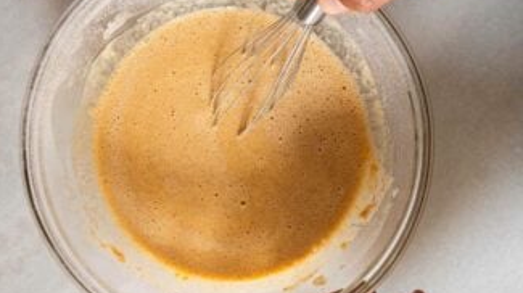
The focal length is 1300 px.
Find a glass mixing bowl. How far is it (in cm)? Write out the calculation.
Position in the image: (74, 168)
Edge pixels: (58, 23), (377, 280)
Size in pixels = √((377 − 58)² + (280 − 23)²) = 410 px
Actual size ≈ 27.2 cm
Distance from the camera = focal length × actual size / size in pixels = 1300 × 27.2 / 410 = 86.2 cm
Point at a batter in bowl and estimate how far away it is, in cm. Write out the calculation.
Position in the image: (219, 166)
Edge pixels: (94, 111), (358, 195)
Size in pixels = √((358 − 94)² + (195 − 111)²) = 277 px
Actual size ≈ 18.3 cm
Distance from the camera = focal length × actual size / size in pixels = 1300 × 18.3 / 277 = 85.9 cm
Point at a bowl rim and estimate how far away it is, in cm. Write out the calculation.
Position in the image: (351, 290)
Edge pixels: (32, 68), (406, 242)
Size in pixels = √((406 − 32)² + (242 − 68)²) = 412 px
Actual size ≈ 26.6 cm
Distance from the camera = focal length × actual size / size in pixels = 1300 × 26.6 / 412 = 83.9 cm
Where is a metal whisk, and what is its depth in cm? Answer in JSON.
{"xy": [295, 29], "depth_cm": 85.6}
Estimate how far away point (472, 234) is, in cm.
88.1
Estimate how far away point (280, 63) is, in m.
0.864
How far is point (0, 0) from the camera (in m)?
0.877
